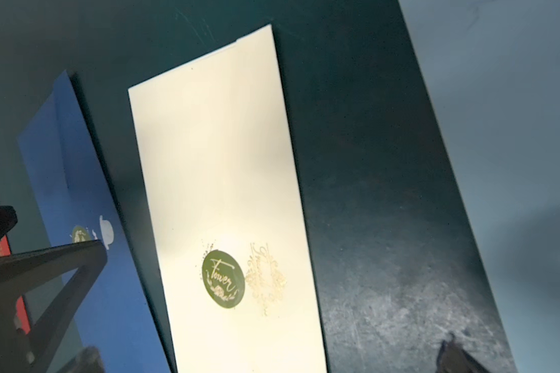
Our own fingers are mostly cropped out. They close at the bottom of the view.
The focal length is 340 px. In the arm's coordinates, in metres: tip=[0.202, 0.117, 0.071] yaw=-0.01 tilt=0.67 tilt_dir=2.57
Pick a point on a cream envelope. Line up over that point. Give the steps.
Cream envelope: pixel (221, 167)
Going straight down, the gripper lands at: (348, 285)
Gap right in the image ≈ -0.070 m
Gap up in the image ≈ 0.044 m
Image right, in the arm's axes = (cos(yaw), sin(yaw)) = (cos(-0.01), sin(-0.01)) = (1.000, -0.010)
Image up, in the arm's axes = (-sin(yaw), cos(yaw)) = (0.010, 1.000)
Move = gap right × image right + gap up × image up = -0.070 × (1.000, -0.010) + 0.044 × (0.010, 1.000) = (-0.070, 0.045) m
Target = tip + move = (0.202, 0.117) + (-0.070, 0.045) = (0.132, 0.162) m
Length of the move = √((-0.070)² + 0.045²) = 0.083 m
Already lined up (within 0.02 m)? 0.083 ≥ 0.02, so no
